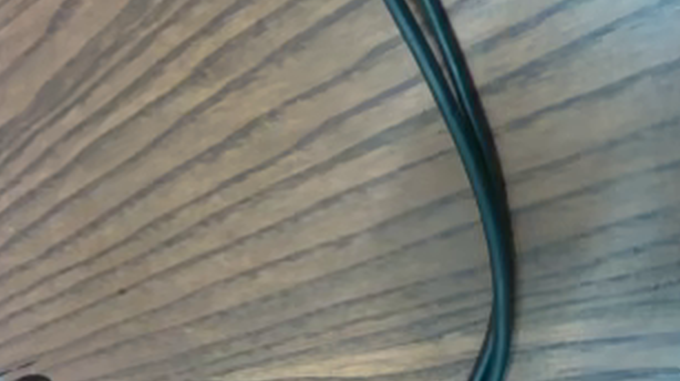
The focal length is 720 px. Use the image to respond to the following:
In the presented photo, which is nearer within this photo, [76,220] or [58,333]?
[76,220]

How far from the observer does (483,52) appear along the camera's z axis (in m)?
0.149

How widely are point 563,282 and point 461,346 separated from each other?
0.033 meters

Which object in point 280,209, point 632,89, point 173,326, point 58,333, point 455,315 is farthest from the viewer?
point 58,333

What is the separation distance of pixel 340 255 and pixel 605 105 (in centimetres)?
7.9

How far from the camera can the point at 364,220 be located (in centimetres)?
17.9

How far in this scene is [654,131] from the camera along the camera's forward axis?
0.440 feet

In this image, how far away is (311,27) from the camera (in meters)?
0.170

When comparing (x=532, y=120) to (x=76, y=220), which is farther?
(x=76, y=220)

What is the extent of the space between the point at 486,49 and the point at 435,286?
5.9 centimetres

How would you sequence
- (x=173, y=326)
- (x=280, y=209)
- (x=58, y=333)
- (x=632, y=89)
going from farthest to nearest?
(x=58, y=333), (x=173, y=326), (x=280, y=209), (x=632, y=89)

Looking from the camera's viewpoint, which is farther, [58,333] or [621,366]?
[58,333]

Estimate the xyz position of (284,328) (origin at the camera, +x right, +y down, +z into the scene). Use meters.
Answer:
(-0.014, 0.038, 0.205)

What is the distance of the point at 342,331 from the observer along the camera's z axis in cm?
19.4

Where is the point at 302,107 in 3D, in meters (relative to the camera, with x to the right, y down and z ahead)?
(-0.009, -0.021, 0.179)

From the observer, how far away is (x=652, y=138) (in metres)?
0.135

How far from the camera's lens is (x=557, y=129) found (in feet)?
0.476

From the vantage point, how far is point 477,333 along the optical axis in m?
0.171

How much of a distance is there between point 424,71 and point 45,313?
176 mm

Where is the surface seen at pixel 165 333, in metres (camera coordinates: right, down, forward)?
(-0.053, 0.044, 0.234)

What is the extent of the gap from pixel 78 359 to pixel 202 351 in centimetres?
6.1

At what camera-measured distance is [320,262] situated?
19.1 centimetres

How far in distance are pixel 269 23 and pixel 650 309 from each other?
0.361 ft
